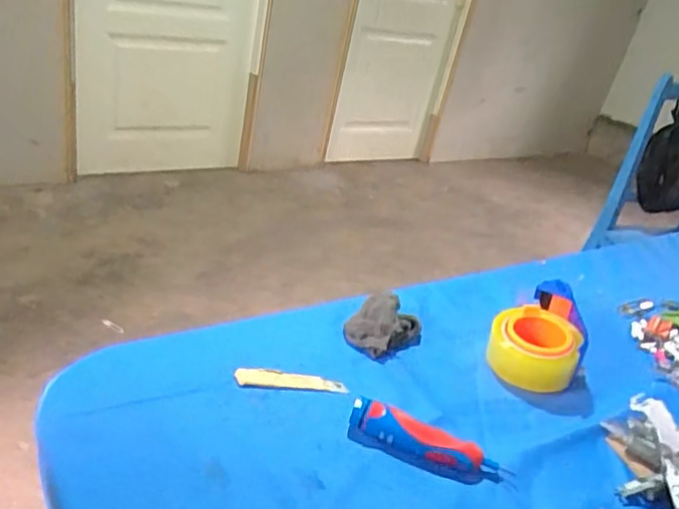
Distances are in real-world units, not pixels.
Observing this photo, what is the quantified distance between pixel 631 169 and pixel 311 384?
1.448m

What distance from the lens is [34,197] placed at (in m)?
2.179

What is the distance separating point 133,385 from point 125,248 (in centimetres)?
156.3

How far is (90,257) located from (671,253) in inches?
66.56

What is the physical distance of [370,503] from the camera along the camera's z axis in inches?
20.31

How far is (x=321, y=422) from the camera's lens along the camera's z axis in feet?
1.921

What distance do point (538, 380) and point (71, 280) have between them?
1.554 meters

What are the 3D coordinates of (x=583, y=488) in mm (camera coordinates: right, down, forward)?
(231, 223, 579)

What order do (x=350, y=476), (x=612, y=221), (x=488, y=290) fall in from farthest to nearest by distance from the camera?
(x=612, y=221) → (x=488, y=290) → (x=350, y=476)

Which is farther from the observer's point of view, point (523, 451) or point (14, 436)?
point (14, 436)

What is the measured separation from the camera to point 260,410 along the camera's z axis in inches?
23.20

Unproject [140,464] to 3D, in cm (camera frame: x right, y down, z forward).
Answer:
(-17.4, 18.4, 50.6)

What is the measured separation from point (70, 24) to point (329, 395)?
208.8 centimetres

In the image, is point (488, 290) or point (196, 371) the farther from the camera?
point (488, 290)

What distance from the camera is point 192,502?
0.481m

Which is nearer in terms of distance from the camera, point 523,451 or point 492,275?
point 523,451

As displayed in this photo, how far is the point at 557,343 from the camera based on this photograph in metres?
0.706

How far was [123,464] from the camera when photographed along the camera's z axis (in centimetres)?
50.1

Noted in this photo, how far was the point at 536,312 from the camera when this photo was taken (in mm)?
745

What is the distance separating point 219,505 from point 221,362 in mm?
180

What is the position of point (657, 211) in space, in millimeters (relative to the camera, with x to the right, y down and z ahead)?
(933, -125, 1808)

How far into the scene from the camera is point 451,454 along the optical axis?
0.564m

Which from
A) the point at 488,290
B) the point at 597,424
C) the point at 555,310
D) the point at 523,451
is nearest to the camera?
the point at 523,451
